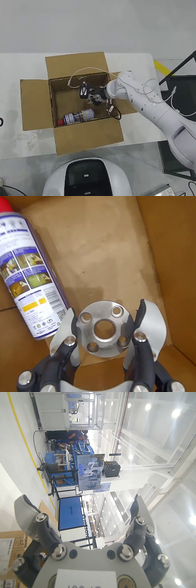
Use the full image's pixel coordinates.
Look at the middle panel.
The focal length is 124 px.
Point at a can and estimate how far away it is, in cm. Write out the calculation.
Location: (22, 265)
Opposite edges: (2, 276), (46, 254)
Apparent size = sqrt((46 - 2)^2 + (276 - 254)^2) = 49 px
Physical size: about 6.0 cm
Distance = focal length * physical size / apparent size = 124 * 6.0 / 49 = 15.2 cm
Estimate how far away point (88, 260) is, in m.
0.19
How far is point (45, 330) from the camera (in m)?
0.15
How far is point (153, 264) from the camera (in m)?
0.19
